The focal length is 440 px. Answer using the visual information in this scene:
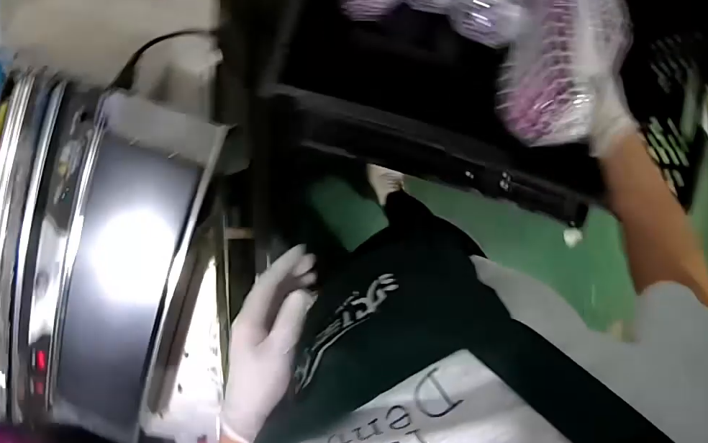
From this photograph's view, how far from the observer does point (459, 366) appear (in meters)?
0.237

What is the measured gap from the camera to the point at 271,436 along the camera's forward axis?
29.1 cm

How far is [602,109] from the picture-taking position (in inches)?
15.42

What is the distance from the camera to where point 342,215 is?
127.2 centimetres

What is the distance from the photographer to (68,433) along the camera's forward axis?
0.638 meters

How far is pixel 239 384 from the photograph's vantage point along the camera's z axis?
346 millimetres

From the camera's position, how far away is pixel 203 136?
0.455 metres

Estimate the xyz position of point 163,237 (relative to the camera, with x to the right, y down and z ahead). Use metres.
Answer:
(-0.219, 0.019, 0.477)

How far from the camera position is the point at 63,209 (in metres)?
0.450

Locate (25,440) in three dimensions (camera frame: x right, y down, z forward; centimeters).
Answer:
(-62.7, 43.5, 60.7)

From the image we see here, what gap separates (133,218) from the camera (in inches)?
18.36
